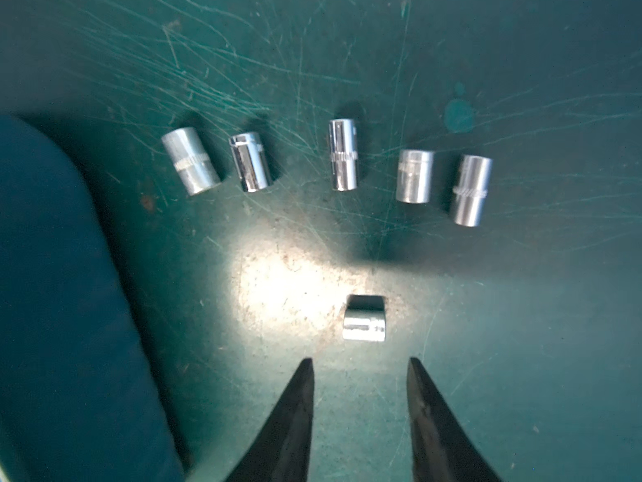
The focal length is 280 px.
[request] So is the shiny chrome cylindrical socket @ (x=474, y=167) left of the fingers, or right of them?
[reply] Right.
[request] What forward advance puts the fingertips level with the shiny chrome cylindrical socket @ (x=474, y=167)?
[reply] 41 millimetres.
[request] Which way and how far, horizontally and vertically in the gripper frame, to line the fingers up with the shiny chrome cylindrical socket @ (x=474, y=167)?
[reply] Right by 45 millimetres / up by 60 millimetres.
